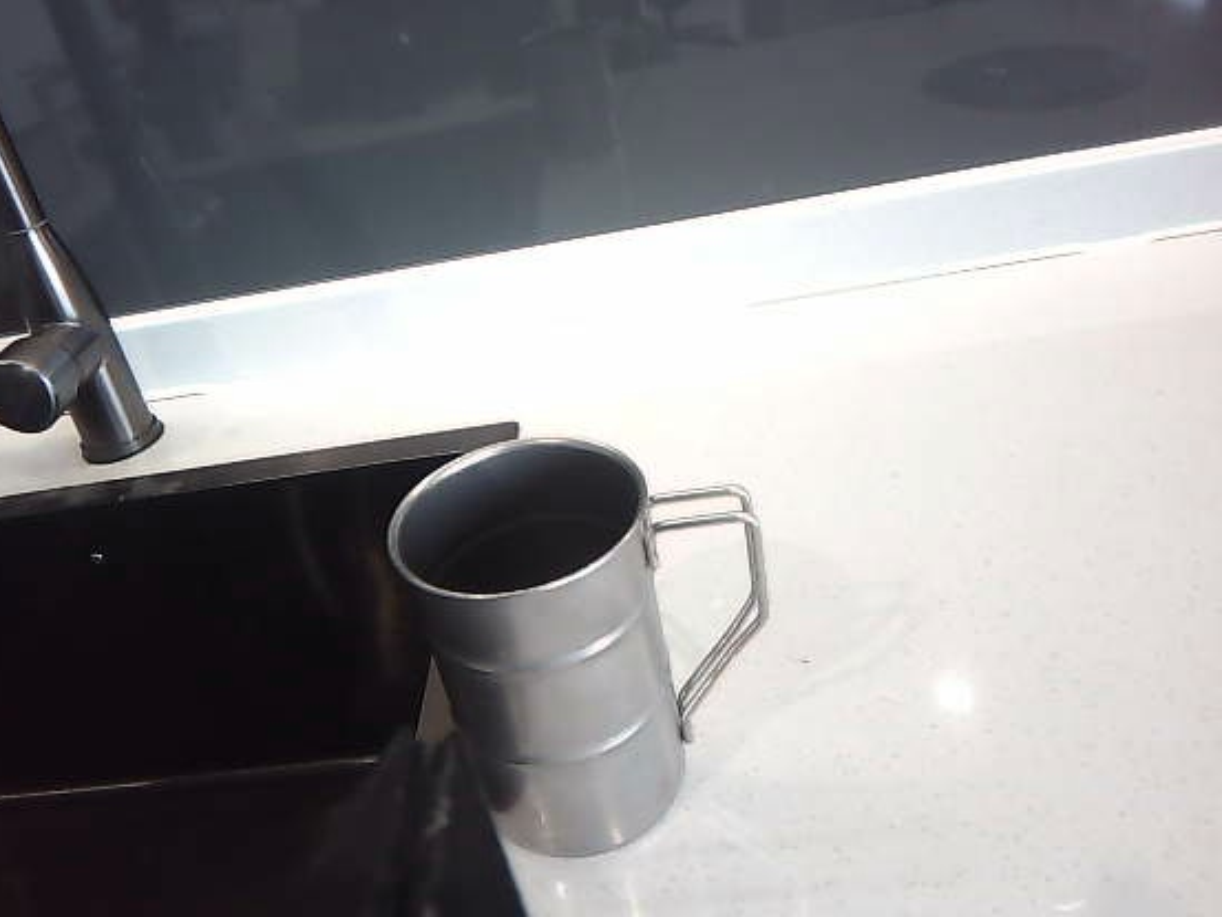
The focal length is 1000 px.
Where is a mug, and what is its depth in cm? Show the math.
Pixel: (522, 546)
Edge pixels: (536, 441), (673, 793)
Span in pixels = √((673 - 536)² + (793 - 441)²) = 378 px
Physical span ≈ 11.6 cm
Depth = focal length · physical span / span in pixels = 1000 · 11.6 / 378 = 30.7 cm
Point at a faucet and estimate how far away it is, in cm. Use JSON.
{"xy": [65, 365], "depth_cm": 54.2}
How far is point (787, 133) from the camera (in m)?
0.580
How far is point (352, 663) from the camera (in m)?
0.577
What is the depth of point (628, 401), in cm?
53.9
